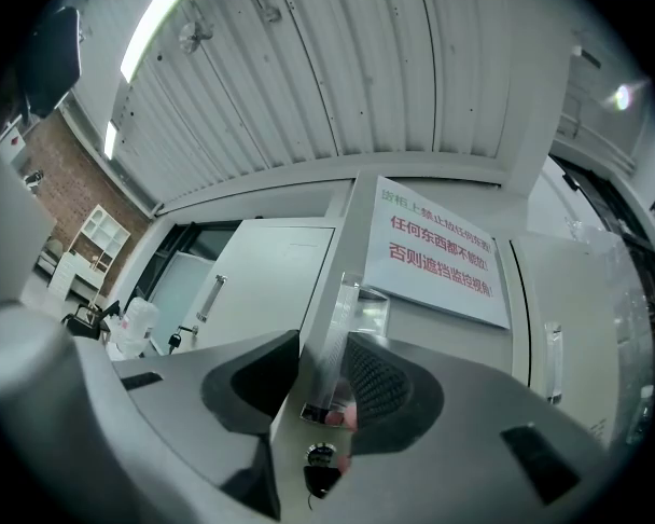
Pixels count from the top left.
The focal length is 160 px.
Q: If I'm looking through this camera, how far away is the spot at (357, 157)?
A: It's 1.08 m away.
Q: At what distance from the camera does the spot at (306, 207) appear?
A: I'd say 1.41 m.
Q: camera to the spot at (267, 179) distance pls
A: 1.37 m from the camera.
Q: I want to know how far the spot at (281, 246) is from the camera.
A: The spot at (281, 246) sits about 0.32 m away.
Q: Please determine whether the spot at (282, 176) is closer to the camera than the spot at (336, 126).
A: no
Q: Tell me the distance from the viewpoint to the spot at (272, 150).
A: 1.26 m or so.
Q: Tell me how far it is between the spot at (272, 150) and the spot at (281, 246).
A: My estimate is 1.42 m.
